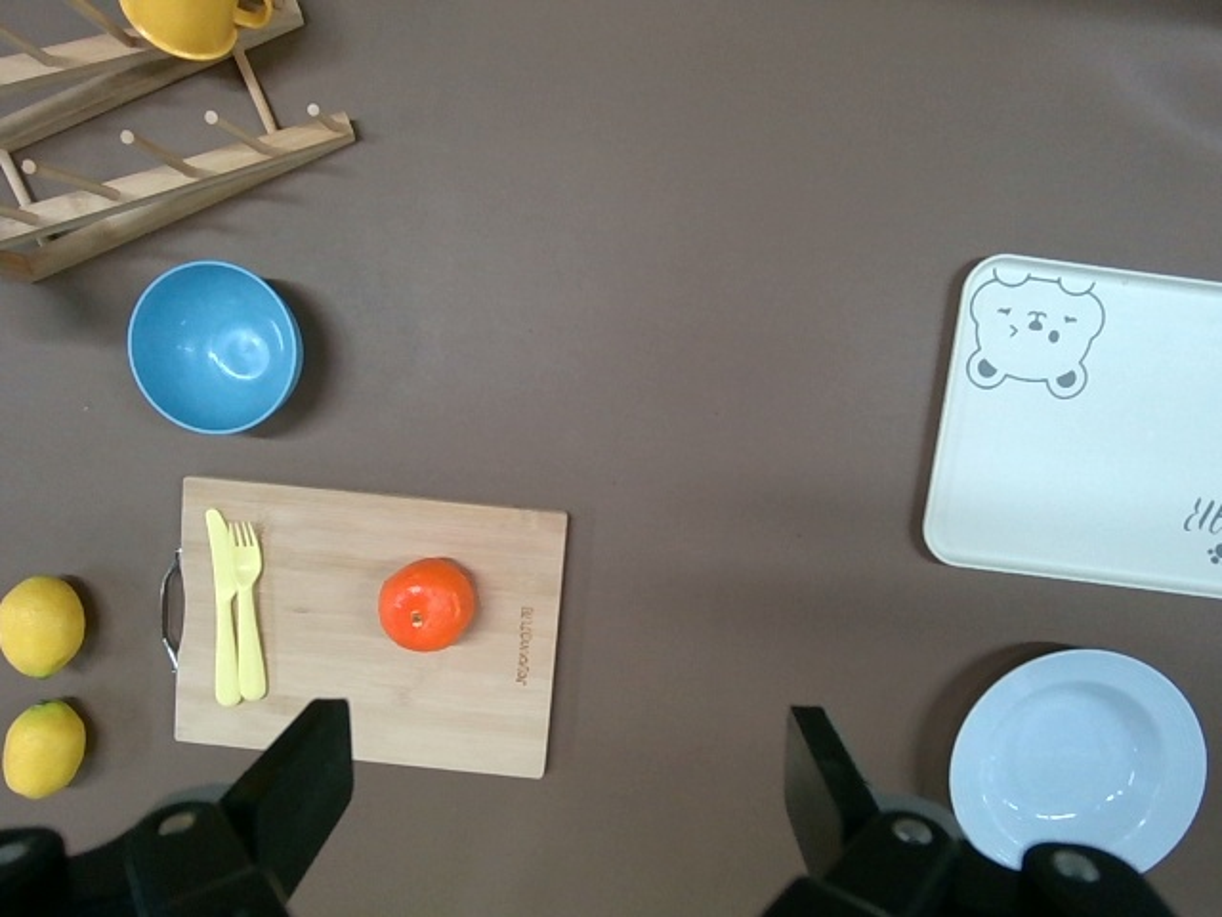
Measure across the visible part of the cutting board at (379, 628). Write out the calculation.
True size ≈ 32.7 cm
Edges: (184, 608), (556, 646)
Size in pixels = √((556 − 184)² + (646 − 608)²) = 374 px
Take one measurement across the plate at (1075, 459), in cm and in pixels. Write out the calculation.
True size ≈ 26.6 cm
Edges: (1070, 577), (1108, 268)
Size in pixels = √((1108 − 1070)² + (577 − 268)²) = 311 px
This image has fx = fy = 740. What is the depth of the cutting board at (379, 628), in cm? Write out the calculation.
Distance from the camera = focal length × true size / size in pixels = 740 × 32.7 / 374 = 64.7 cm
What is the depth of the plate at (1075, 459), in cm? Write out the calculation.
Distance from the camera = focal length × true size / size in pixels = 740 × 26.6 / 311 = 63.3 cm
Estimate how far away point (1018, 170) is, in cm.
61.6
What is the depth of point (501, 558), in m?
0.636
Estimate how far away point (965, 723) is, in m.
0.634
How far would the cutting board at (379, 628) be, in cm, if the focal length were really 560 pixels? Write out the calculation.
Distance from the camera = focal length × true size / size in pixels = 560 × 32.7 / 374 = 49.0 cm
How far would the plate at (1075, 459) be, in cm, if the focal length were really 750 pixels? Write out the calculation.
Distance from the camera = focal length × true size / size in pixels = 750 × 26.6 / 311 = 64.1 cm
